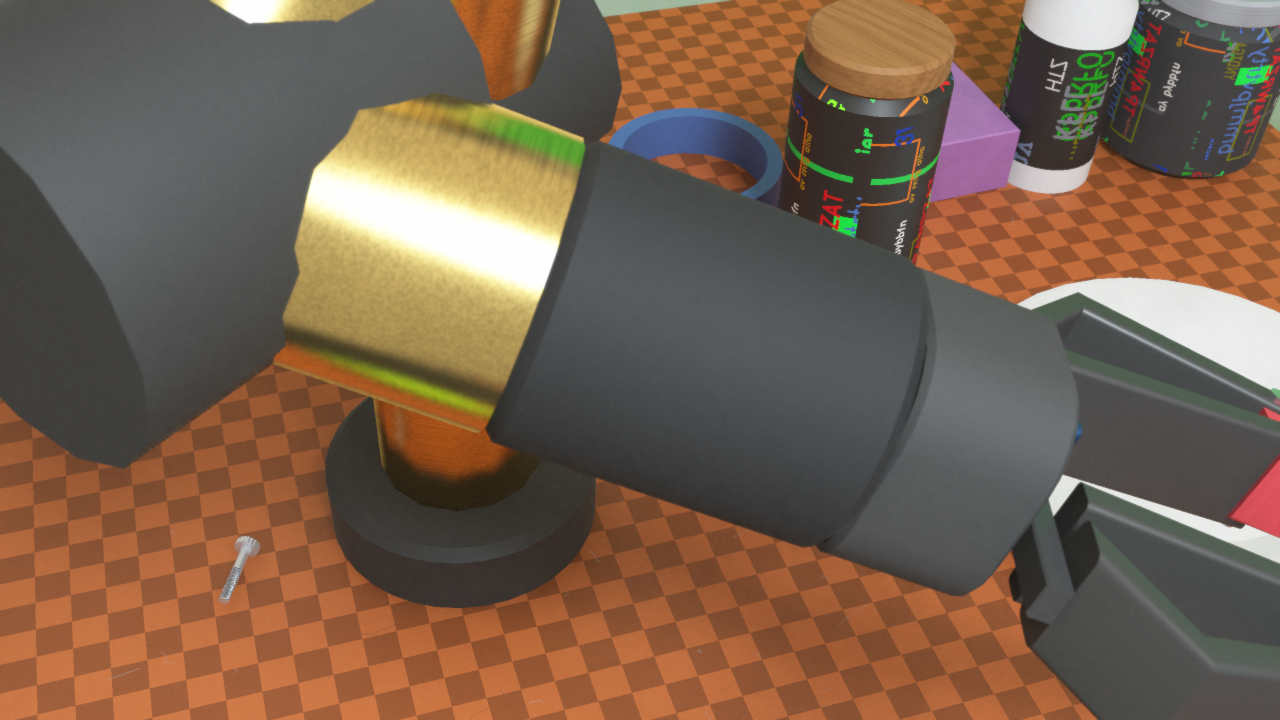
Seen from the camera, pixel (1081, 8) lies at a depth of 0.70m.
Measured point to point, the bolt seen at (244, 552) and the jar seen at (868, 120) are 0.31m apart.
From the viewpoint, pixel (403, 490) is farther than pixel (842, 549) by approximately 0.26m.
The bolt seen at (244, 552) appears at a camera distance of 0.56m.
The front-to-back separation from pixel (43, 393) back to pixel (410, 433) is 0.26m.
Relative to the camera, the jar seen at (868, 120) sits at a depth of 0.59m.
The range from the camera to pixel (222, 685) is 0.52m.
